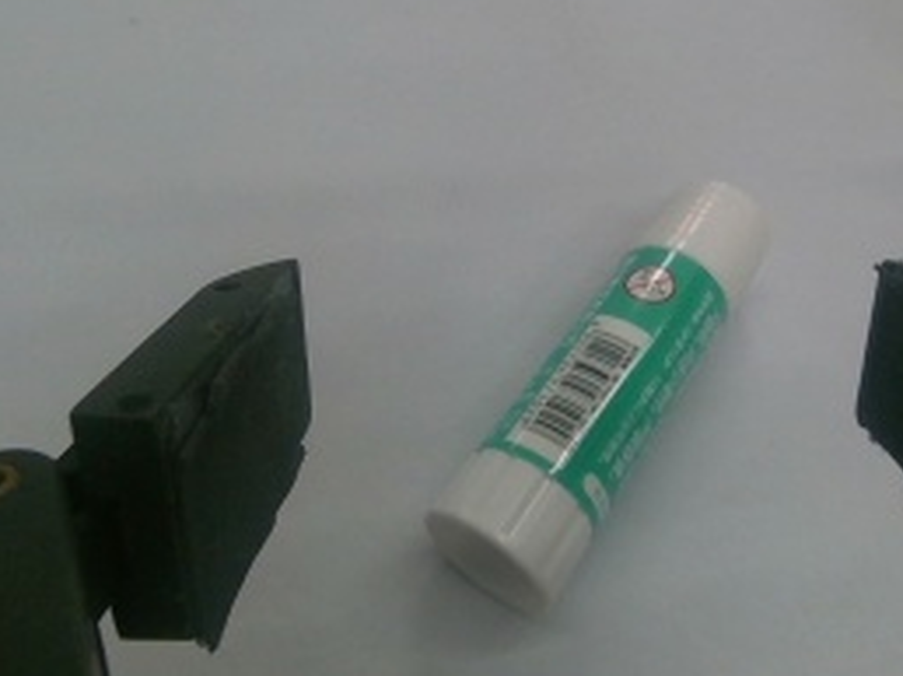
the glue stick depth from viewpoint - 121 millimetres
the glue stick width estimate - 22 millimetres
